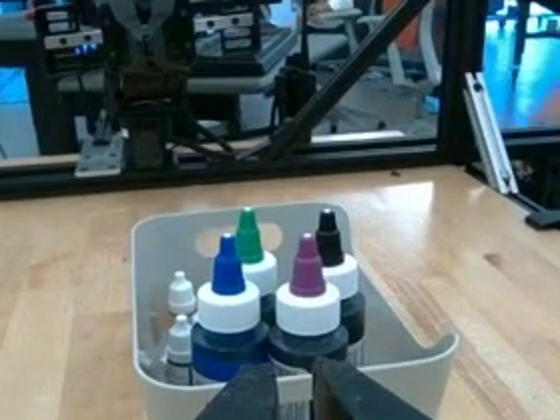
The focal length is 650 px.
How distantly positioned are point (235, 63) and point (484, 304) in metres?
0.64

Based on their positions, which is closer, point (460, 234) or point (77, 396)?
point (77, 396)

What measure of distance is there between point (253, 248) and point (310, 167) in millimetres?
488

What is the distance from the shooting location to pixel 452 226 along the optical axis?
2.032 feet

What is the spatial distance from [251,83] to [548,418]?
716 mm

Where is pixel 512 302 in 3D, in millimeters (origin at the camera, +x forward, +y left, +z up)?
(478, -167, -67)

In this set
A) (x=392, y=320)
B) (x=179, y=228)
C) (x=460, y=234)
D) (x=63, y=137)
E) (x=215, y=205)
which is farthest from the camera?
(x=63, y=137)

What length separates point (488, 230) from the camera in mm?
607

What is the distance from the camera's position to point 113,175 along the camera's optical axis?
0.73 meters

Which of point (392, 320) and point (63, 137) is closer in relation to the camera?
point (392, 320)

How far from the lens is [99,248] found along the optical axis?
0.58 m

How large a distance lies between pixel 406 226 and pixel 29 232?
0.36 m

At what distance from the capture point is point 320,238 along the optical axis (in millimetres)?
296

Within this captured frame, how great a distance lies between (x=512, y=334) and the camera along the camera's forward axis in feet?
1.43

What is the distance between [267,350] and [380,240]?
0.34m

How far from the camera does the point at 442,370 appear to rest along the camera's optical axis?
10.60 inches

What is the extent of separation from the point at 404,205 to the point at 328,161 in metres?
0.14

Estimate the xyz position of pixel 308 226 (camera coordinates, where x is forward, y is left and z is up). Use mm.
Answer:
(423, -17, -11)

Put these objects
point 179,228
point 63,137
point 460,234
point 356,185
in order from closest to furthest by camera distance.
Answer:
point 179,228 → point 460,234 → point 356,185 → point 63,137

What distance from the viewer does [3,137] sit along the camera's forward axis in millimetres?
3113

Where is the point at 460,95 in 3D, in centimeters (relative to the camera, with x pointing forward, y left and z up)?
(77.3, -20.4, 12.9)

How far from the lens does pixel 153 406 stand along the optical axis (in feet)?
0.81

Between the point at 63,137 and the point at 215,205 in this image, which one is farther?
the point at 63,137
